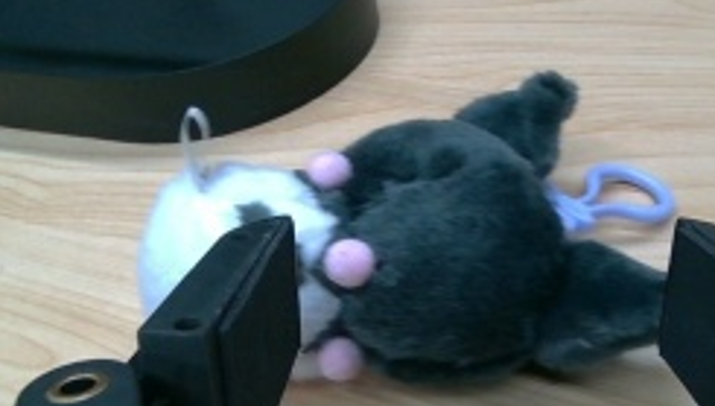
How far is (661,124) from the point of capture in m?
0.21

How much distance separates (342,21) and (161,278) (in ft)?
0.52

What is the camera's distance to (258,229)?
98mm

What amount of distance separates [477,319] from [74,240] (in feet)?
0.50

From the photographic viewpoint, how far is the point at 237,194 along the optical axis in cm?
14.6

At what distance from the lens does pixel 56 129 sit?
0.28 meters

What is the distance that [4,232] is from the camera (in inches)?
9.38

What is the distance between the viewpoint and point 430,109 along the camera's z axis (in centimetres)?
24.5

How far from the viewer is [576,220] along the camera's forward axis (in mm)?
172

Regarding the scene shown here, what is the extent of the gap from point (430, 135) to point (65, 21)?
0.910ft

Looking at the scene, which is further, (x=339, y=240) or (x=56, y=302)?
(x=56, y=302)

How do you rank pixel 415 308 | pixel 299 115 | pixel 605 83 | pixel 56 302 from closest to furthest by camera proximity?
pixel 415 308 → pixel 56 302 → pixel 605 83 → pixel 299 115

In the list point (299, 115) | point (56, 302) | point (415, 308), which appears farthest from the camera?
point (299, 115)

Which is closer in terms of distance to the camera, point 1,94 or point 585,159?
point 585,159

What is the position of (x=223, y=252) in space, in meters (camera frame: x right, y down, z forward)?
(-0.018, 0.007, 0.090)

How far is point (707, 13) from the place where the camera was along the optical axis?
261 millimetres

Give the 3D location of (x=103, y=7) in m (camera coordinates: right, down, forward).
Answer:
(-0.134, -0.104, 0.363)

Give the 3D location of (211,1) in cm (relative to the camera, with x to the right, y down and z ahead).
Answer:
(-7.4, -10.4, 34.7)

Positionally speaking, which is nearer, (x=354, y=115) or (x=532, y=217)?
(x=532, y=217)

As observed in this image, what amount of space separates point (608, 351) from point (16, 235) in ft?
0.66

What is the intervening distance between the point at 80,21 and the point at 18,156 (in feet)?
0.37

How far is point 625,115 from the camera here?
221 mm
